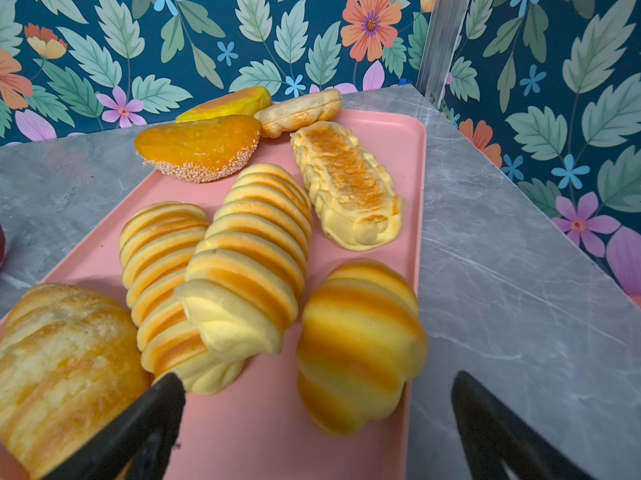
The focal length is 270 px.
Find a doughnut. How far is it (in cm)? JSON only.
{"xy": [299, 110], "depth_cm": 26.7}
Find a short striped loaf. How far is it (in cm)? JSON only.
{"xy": [361, 345], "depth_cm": 12.4}
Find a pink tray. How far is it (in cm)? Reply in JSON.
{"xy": [265, 415], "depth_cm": 15.0}
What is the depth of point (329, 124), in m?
0.265
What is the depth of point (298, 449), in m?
0.140
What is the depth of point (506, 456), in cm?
6.2
